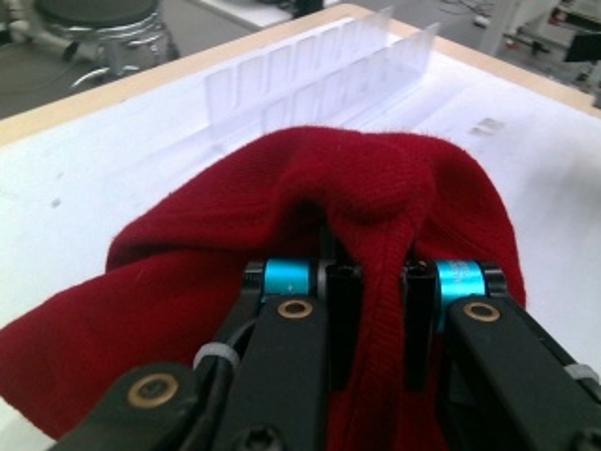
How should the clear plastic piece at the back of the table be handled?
Hold it gently by its sturdier edges, since thin clear plastic can crack or bend.
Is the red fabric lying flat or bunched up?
Bunched up
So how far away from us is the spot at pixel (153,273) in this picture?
Depth: 12.3 cm.
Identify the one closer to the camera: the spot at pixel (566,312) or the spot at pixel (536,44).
The closer one is the spot at pixel (566,312).
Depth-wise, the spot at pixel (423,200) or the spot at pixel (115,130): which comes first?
The spot at pixel (423,200), by the look of it.
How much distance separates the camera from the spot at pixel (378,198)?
Its depth is about 8.4 cm.
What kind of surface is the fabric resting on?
A white tabletop with a wooden edge
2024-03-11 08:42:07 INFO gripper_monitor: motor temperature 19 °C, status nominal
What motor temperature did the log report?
19 °C
